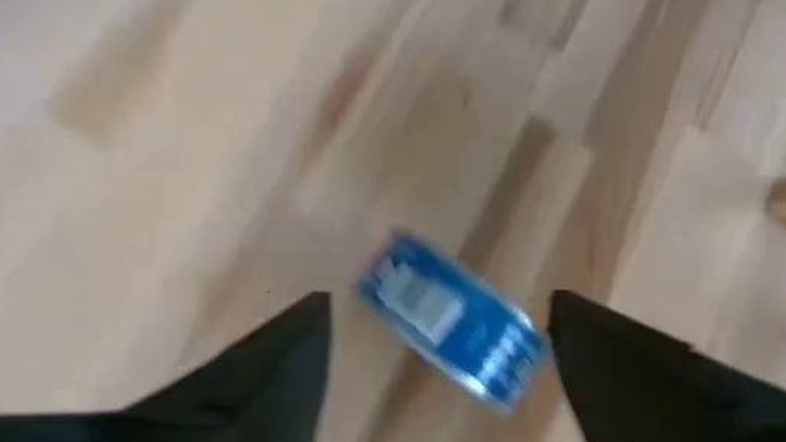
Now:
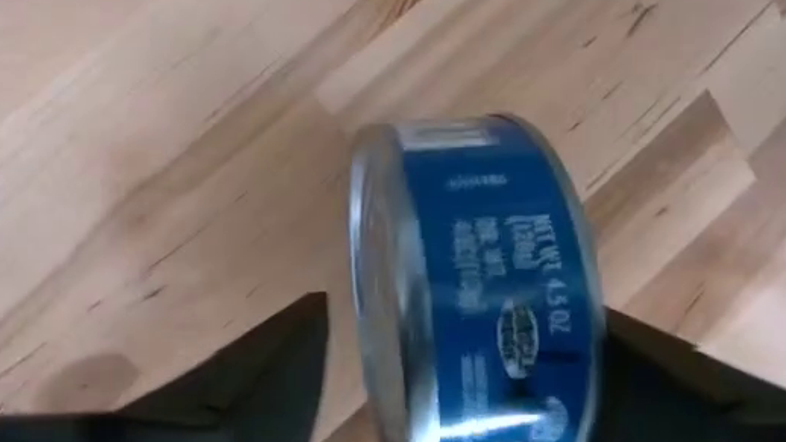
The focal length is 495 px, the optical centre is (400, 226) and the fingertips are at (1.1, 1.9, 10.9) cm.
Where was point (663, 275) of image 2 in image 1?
[553, 253]
